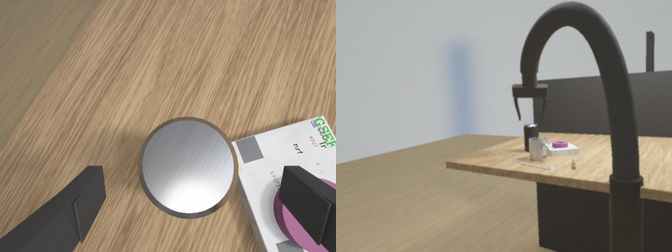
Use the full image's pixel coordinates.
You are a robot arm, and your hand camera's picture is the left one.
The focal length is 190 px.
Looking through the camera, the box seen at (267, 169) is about 21 centimetres away.
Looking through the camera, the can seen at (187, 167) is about 12 centimetres away.
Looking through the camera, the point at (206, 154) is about 12 centimetres away.
